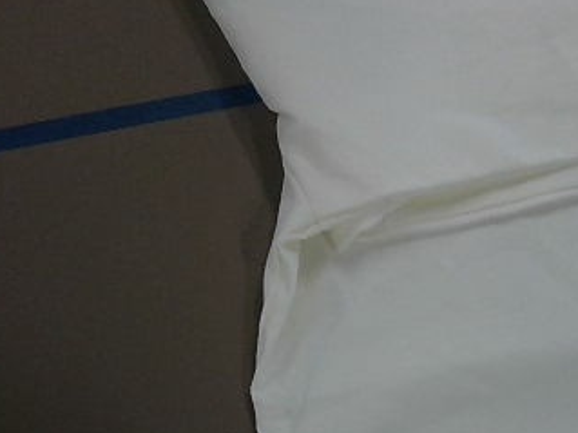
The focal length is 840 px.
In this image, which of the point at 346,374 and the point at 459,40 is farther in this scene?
the point at 459,40

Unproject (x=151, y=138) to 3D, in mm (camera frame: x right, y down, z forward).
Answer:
(-59, -33, 371)

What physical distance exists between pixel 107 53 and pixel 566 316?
0.748 feet

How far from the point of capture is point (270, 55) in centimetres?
37.7

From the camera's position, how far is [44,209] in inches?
14.20

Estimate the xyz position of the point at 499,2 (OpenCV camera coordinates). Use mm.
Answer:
(97, -99, 392)

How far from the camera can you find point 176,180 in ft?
1.20

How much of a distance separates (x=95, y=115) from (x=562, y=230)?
0.679 ft

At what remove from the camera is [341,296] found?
1.135 feet

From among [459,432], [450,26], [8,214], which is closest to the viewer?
[459,432]

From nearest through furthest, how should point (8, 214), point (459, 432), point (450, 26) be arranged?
point (459, 432), point (8, 214), point (450, 26)

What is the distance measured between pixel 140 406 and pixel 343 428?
8.1 centimetres

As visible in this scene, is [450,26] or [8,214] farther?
[450,26]

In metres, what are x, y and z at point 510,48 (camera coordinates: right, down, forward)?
(0.101, -0.077, 0.385)

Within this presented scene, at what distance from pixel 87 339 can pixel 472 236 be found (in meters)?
0.17

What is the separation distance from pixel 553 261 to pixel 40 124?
0.23 meters

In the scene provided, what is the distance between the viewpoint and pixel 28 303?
13.73 inches

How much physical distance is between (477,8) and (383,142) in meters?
0.08

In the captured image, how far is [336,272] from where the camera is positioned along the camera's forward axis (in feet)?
1.15

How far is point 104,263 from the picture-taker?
35.4 cm

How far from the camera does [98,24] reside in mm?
387

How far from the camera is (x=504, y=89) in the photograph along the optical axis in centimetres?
37.8
